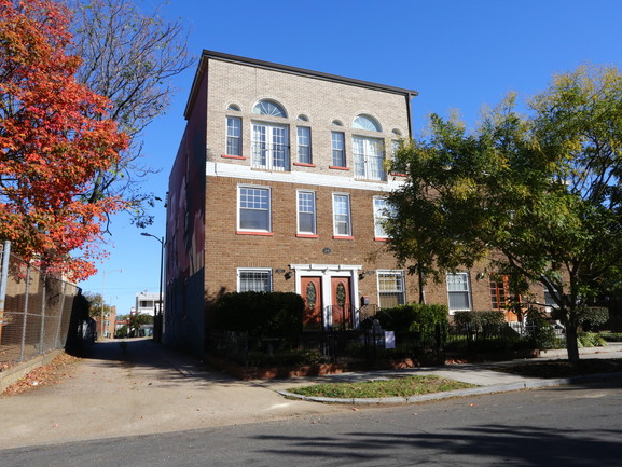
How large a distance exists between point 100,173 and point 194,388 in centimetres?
1033

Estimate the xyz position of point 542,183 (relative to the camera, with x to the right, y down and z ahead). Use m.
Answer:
(5.52, -1.18, 11.00)

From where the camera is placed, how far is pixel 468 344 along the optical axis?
15.1 metres

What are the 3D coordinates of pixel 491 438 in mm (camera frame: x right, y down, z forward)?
(2403, 2731, 6178)

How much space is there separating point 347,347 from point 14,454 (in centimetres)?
991

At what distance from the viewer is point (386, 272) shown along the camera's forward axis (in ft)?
67.2

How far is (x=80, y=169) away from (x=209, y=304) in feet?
22.2

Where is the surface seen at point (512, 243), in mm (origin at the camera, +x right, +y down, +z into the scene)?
(5296, 254, 12147)

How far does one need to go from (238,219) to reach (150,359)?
6809 millimetres

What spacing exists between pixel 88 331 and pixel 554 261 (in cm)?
2932

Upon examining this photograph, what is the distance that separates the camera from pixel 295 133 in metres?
20.1

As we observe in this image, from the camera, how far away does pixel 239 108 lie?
1930cm

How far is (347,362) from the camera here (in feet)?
43.4

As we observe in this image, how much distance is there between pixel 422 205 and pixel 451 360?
531 centimetres

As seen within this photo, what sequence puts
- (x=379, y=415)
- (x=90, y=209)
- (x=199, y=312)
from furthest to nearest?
1. (x=199, y=312)
2. (x=90, y=209)
3. (x=379, y=415)

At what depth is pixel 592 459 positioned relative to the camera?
199 inches

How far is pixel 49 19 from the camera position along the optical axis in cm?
1509

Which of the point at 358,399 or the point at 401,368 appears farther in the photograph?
the point at 401,368

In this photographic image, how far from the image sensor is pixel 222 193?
60.1 feet

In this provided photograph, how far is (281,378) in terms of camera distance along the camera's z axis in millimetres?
12194

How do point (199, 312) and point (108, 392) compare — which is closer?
point (108, 392)

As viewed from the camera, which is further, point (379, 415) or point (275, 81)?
point (275, 81)

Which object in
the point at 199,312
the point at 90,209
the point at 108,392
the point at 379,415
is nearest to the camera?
the point at 379,415
